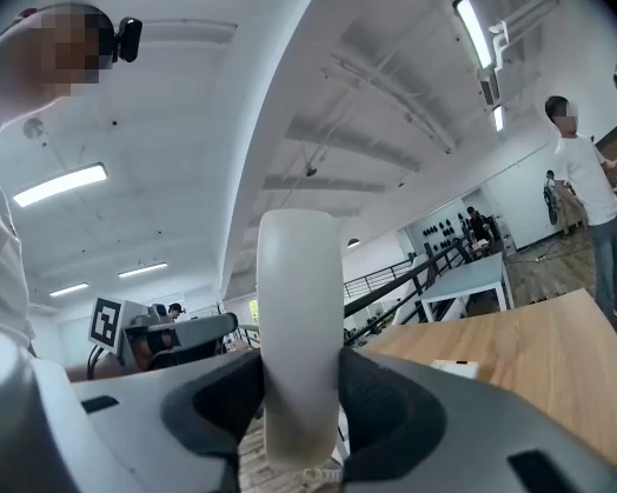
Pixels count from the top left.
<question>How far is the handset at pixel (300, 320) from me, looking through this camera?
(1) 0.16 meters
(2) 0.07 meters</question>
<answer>2</answer>
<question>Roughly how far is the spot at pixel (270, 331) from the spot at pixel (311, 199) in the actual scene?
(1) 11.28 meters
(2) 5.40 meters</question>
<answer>2</answer>
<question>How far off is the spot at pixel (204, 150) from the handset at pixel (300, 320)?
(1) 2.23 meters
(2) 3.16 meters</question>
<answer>2</answer>
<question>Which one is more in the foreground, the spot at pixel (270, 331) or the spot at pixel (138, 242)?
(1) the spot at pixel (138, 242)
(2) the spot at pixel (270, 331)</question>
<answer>2</answer>
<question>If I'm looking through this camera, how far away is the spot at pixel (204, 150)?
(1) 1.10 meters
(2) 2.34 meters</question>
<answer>2</answer>
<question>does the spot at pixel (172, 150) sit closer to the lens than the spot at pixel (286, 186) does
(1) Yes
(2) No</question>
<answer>1</answer>
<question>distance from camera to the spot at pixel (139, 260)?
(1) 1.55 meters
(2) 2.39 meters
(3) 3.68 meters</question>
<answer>3</answer>
